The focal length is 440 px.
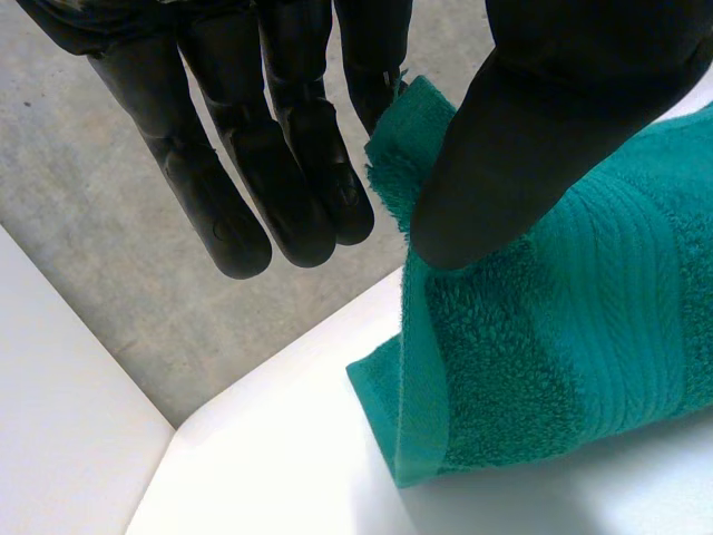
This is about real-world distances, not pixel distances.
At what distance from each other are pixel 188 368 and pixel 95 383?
13.2cm

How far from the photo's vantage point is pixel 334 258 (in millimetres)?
662

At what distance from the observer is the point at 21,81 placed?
565mm

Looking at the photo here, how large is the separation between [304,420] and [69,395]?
293 mm

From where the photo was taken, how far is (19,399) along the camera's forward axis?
16.76 inches

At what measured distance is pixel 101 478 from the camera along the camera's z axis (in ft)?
1.478

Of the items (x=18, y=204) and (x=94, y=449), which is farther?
(x=18, y=204)

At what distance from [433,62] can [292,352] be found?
47.3 centimetres

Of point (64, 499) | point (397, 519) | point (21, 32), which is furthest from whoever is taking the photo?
point (21, 32)

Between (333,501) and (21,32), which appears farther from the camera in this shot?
(21,32)

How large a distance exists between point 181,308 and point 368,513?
48.2 centimetres

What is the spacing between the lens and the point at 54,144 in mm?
581

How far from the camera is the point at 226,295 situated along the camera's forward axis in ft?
2.115

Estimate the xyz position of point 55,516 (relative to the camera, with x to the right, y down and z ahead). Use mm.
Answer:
(-262, 213, 377)

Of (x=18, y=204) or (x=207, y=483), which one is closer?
(x=207, y=483)

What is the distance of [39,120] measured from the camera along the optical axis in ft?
1.886

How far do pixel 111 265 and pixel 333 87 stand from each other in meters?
0.405

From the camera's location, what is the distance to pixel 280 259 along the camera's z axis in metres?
0.649

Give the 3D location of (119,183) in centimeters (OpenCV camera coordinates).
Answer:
(-32.9, -12.2, 60.1)

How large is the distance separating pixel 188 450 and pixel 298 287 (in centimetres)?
26.2

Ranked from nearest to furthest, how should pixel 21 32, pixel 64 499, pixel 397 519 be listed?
1. pixel 397 519
2. pixel 64 499
3. pixel 21 32

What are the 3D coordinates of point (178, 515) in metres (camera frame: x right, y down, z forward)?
(-0.159, 0.218, 0.387)

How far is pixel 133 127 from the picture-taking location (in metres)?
0.594
